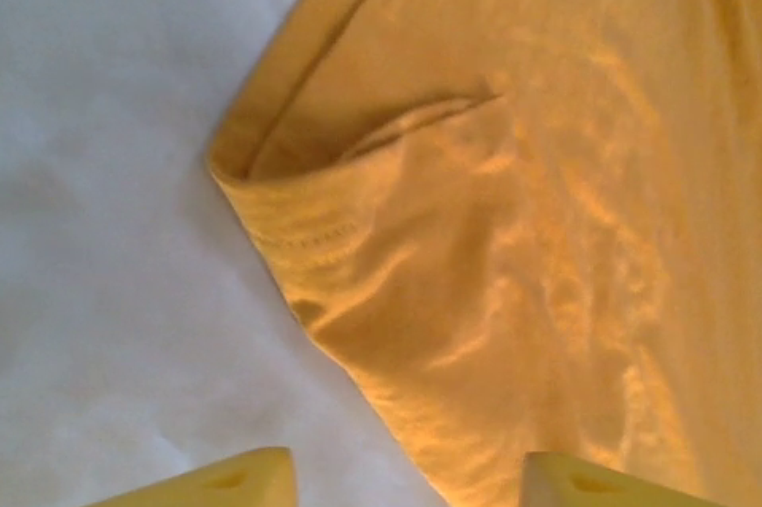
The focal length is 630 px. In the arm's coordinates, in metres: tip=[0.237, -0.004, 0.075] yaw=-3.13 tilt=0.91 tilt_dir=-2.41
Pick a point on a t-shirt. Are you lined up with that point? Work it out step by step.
T-shirt: at (573, 185)
Where the gripper would land, going straight down: (206, 423)
Offset right in the picture: about 0.149 m
Offset up in the picture: about 0.075 m
Picture right, in the arm's axes = (cos(yaw), sin(yaw)) = (cos(-3.13), sin(-3.13)) = (-1.000, -0.012)
Picture up, in the arm's axes = (-sin(yaw), cos(yaw)) = (0.012, -1.000)
Move = offset right * picture right + offset up * picture up = 0.149 * (-1.000, -0.012) + 0.075 * (0.012, -1.000) = (-0.148, -0.077) m
Target = tip + move = (0.237, -0.004) + (-0.148, -0.077) = (0.089, -0.081) m
Distance to move = sqrt((-0.148)^2 + (-0.077)^2) = 0.167 m
Lined up (within 0.02 m)? 0.167 >= 0.02, so no
